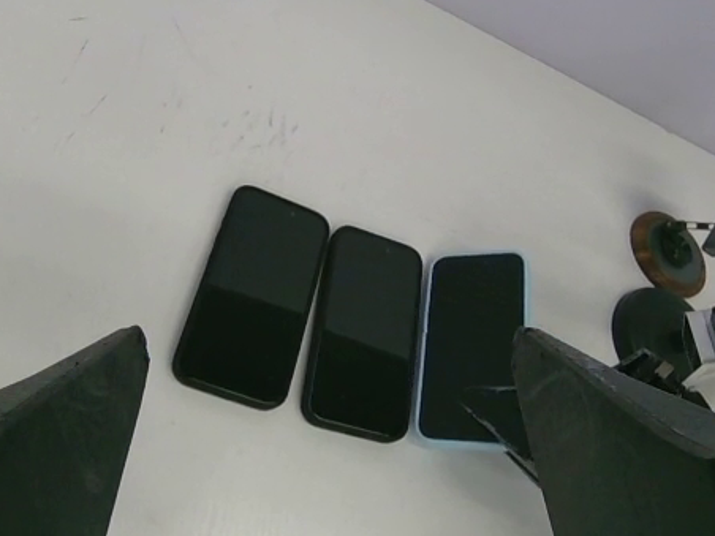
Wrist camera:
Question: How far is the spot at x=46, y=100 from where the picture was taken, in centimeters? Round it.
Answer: 41

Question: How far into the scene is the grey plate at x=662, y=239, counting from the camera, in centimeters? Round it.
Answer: 61

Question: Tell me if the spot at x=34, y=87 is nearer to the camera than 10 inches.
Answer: no

